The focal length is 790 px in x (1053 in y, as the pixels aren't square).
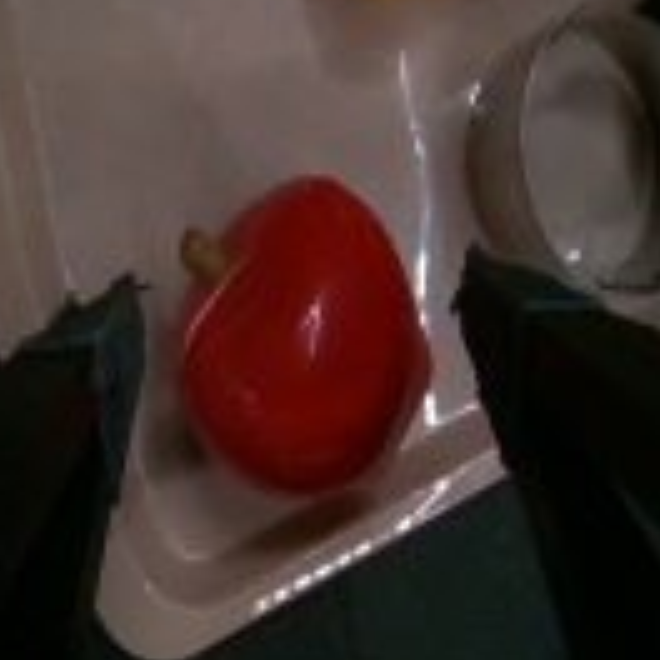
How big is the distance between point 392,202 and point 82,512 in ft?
0.425

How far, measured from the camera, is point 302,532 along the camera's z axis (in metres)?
0.211

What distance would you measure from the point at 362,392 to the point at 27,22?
12.3 centimetres

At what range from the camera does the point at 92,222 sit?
8.20 inches

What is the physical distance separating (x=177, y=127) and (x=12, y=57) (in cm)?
4.7

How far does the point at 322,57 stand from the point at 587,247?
0.281 ft

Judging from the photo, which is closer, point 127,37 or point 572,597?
point 572,597

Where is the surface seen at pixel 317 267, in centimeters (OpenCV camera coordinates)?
(-0.3, -1.0, 16.9)

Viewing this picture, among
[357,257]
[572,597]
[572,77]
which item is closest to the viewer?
[572,597]

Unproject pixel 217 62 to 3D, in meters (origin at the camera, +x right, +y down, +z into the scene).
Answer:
(-0.032, -0.057, 0.218)

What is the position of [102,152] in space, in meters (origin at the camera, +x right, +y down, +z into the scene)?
(-0.063, -0.037, 0.211)

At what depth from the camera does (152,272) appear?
0.695 feet

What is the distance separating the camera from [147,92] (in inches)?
8.42

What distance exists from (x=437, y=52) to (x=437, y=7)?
0.011 m

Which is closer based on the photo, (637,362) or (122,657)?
(637,362)

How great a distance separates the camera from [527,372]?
124 mm

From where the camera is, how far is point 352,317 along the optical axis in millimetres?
168

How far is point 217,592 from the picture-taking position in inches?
7.96

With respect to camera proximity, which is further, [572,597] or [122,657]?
[122,657]

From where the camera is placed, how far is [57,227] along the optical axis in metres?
0.205

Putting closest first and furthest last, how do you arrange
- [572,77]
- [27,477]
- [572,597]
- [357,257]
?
[27,477] < [572,597] < [357,257] < [572,77]

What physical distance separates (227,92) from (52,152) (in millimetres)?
50

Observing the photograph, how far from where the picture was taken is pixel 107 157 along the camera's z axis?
211 millimetres
